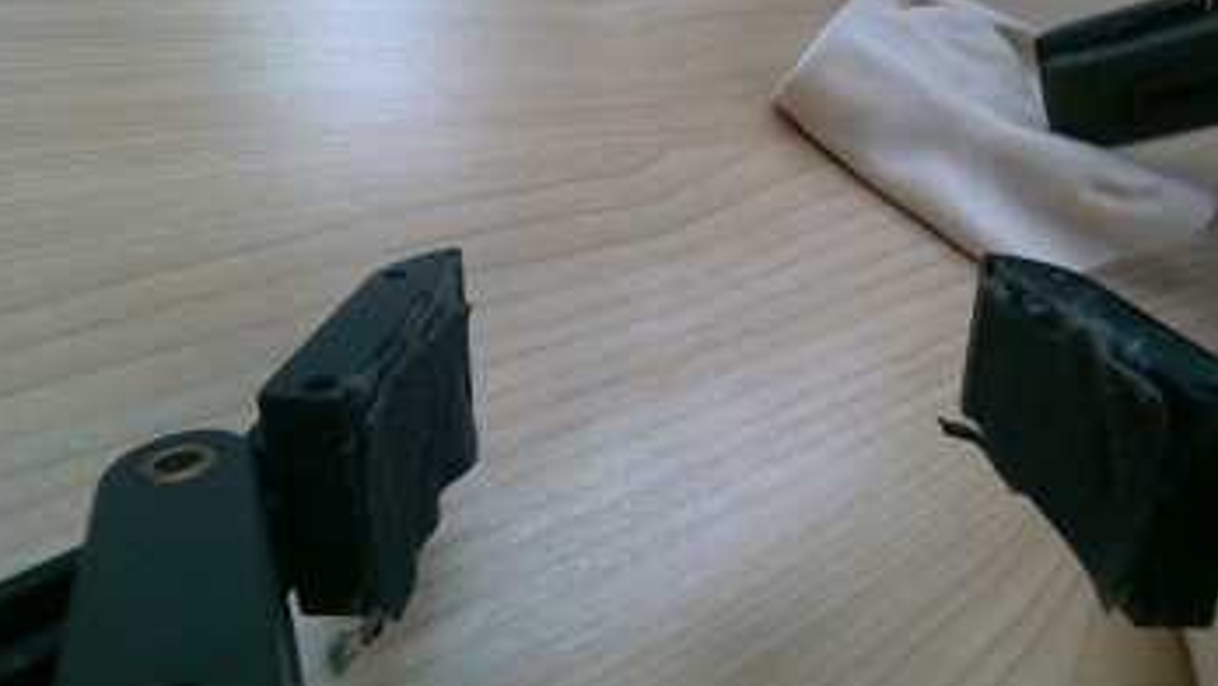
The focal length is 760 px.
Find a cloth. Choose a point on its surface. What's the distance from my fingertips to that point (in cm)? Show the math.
Where the fingertips would meet: pixel (713, 334), depth ≈ 11.2 cm
Cloth: pixel (908, 89), depth ≈ 19.0 cm
Ahead = object depth - fingertip depth = 19.0 - 11.2 = 7.8 cm
Right of the fingertips ≈ 5.7 cm
Down from the fingertips ≈ -5.7 cm
Straight-line distance = sqrt(ahead^2 + right^2 + down^2) = sqrt(7.8^2 + 5.7^2 + (-5.7)^2) = 11.2 cm
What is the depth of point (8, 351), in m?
0.11
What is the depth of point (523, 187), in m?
0.16
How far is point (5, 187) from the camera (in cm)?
12.7
